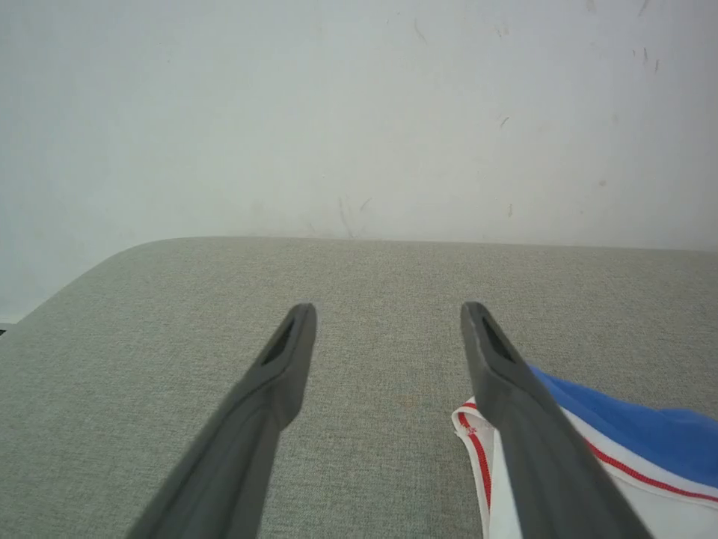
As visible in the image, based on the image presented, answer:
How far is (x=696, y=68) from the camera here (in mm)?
392

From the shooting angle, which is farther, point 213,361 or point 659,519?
point 213,361

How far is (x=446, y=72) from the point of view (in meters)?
0.458

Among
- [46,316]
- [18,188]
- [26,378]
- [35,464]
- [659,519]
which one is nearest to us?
[659,519]

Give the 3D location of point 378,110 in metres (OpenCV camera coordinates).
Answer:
(0.027, -0.221, 0.505)

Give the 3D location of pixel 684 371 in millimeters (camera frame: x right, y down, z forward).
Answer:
(228, 73, 231)

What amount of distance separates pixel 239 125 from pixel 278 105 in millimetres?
70

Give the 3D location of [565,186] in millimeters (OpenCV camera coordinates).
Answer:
(305, -124, 513)

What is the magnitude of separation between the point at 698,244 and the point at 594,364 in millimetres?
469

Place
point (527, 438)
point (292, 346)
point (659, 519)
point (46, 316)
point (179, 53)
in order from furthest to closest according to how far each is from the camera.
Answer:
1. point (179, 53)
2. point (46, 316)
3. point (659, 519)
4. point (292, 346)
5. point (527, 438)

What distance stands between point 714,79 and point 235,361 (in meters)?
0.630

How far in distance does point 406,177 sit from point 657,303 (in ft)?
1.201

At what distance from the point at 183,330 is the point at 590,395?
0.313 m

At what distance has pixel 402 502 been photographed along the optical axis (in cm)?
19.0

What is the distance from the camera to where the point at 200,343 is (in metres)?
0.311

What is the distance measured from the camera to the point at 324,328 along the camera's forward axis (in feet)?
1.018

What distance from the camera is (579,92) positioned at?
0.438 meters

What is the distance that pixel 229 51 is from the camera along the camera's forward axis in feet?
1.629

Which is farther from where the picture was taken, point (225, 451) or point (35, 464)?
point (35, 464)

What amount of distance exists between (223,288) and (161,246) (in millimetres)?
170

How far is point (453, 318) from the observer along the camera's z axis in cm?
30.6

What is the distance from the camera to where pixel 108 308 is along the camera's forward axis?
376 millimetres
